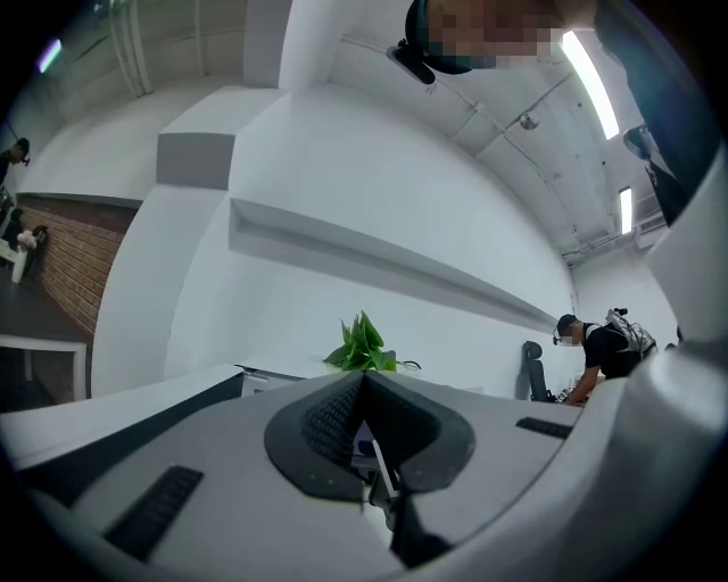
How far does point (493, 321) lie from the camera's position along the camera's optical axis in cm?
105.0

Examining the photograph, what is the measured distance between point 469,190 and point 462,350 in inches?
47.29

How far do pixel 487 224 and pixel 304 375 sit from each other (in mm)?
1454

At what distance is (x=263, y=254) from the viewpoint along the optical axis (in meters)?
0.67

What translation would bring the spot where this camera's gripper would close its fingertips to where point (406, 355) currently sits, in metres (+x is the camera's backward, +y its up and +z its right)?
(-0.657, -0.263, 0.192)

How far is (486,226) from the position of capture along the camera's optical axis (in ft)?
3.48

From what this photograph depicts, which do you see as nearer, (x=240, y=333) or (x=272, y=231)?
(x=240, y=333)

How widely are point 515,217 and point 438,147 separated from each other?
1.14 meters

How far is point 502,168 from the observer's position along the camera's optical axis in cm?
153.6

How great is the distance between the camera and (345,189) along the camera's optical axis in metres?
0.69

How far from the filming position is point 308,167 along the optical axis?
655mm

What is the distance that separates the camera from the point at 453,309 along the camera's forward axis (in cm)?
93.5

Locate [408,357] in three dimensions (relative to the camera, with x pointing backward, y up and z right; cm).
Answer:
(-76.8, -32.9, 21.2)

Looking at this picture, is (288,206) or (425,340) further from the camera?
(425,340)

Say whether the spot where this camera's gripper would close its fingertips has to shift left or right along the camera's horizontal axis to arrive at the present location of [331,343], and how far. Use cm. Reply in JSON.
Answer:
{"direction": "left", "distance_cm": 14.1}

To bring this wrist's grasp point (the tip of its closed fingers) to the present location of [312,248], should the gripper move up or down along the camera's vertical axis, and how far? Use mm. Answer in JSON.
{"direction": "up", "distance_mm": 235}

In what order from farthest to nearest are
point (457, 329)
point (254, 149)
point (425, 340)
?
1. point (457, 329)
2. point (425, 340)
3. point (254, 149)

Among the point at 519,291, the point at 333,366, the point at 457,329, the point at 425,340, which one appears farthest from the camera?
the point at 519,291

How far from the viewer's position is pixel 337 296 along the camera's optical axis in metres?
0.73

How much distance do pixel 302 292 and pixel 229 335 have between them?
0.34m

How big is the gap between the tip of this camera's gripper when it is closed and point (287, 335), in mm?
612

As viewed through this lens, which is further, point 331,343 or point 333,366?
point 331,343

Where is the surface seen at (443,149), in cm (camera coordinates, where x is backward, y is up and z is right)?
(-121.3, 125.4, 70.8)

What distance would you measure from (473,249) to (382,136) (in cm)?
94.6

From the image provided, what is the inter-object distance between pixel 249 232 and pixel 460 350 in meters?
1.25

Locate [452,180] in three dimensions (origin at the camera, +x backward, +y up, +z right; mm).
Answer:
(-1071, 808, 653)

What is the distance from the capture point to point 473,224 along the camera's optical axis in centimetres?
99.3
